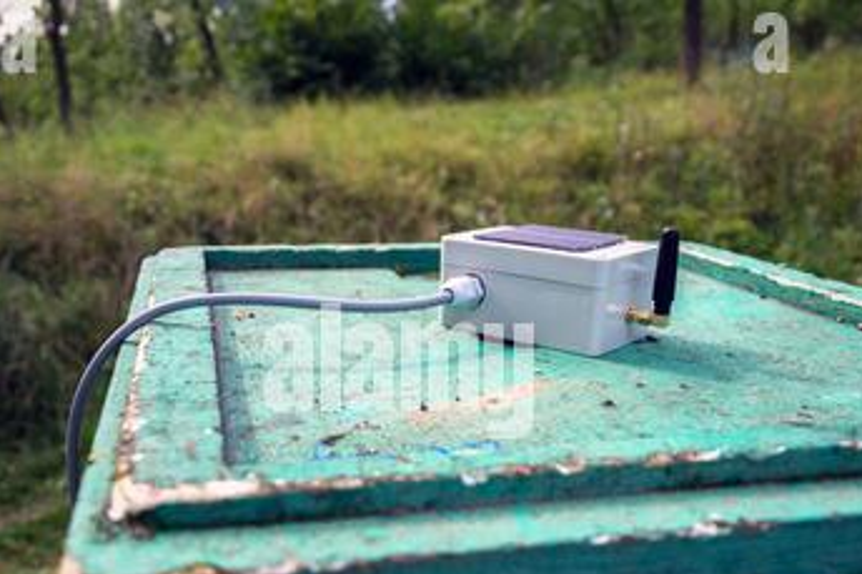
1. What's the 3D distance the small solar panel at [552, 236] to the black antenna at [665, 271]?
I'd say 2.6 inches.
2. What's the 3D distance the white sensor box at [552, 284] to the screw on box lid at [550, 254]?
I'd say 0.7 inches.
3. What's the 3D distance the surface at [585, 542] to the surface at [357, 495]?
I'd say 3.6 inches.
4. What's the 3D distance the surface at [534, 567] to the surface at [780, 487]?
I'd say 4.7 inches.
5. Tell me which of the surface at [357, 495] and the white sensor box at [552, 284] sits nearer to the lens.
The surface at [357, 495] is nearer the lens.
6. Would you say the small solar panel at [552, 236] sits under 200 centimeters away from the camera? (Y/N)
Y
